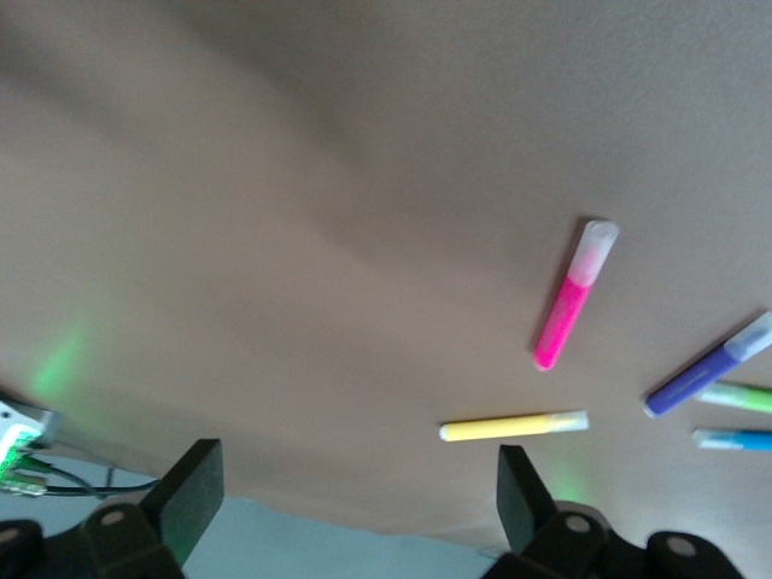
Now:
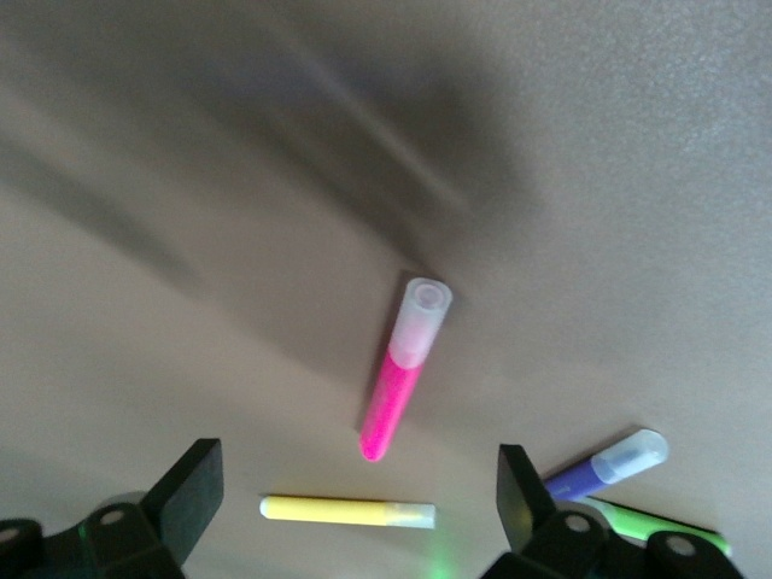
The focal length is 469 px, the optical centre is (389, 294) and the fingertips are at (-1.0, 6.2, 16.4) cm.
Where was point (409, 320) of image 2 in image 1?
[588, 250]
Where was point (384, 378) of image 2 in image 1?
[562, 297]
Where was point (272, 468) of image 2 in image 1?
[454, 396]
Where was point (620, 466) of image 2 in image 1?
[750, 344]
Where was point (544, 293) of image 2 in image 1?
[690, 215]
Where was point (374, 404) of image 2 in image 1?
[552, 319]
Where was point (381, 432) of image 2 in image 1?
[556, 342]
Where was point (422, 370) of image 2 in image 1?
[594, 287]
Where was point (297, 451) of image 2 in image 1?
[478, 376]
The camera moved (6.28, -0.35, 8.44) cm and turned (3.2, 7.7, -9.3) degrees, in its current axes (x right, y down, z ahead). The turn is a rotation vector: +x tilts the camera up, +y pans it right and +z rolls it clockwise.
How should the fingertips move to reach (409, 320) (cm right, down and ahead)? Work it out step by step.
In image 1: (588, 250)
Lens distortion: small
Without the rotation = (588, 250) rotated by (-3.2, -7.7, 9.3) degrees = (519, 304)
Parallax in x = 519 - 409 = 110 px
Pixels from centre = 519 - 389 = 130 px
Depth = (focal length * move right - pixels from centre * move ahead) / parallax = (469 * 6.28 - 130 * 8.44) / 110 = (2945.32 - 1097.2) / 110 = 1848.12 / 110 = 16.8 cm
Right of the camera = (x - centre x) * depth / focal length = (409 - 389) * 16.8 / 469 = 0.7 cm
Down from the camera = (y - centre y) * depth / focal length = (320 - 294) * 16.8 / 469 = 0.9 cm
From the fingertips = (right, down, depth) - fingertips = (0.7, 0.9, 16.8) - (-1.0, 6.2, 16.4) = (1.7, -5.3, 0.4) cm
Would closing now pinch that exact spot? no
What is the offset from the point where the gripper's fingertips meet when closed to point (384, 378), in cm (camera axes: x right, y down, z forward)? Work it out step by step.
In image 1: (562, 297)
Lens distortion: small
Without the rotation = (562, 297) rotated by (-3.2, -7.7, 9.3) degrees = (489, 345)
Parallax in x = 489 - 384 = 105 px
Pixels from centre = 489 - 389 = 100 px
Depth = (focal length * move right - pixels from centre * move ahead) / parallax = (469 * 6.28 - 100 * 8.44) / 105 = (2945.32 - 844) / 105 = 2101.32 / 105 = 20.0 cm
Right of the camera = (x - centre x) * depth / focal length = (384 - 389) * 20.0 / 469 = -0.2 cm
Down from the camera = (y - centre y) * depth / focal length = (378 - 294) * 20.0 / 469 = 3.6 cm
From the fingertips = (right, down, depth) - fingertips = (-0.2, 3.6, 20.0) - (-1.0, 6.2, 16.4) = (0.8, -2.6, 3.6) cm
Would closing now pinch that exact spot? no
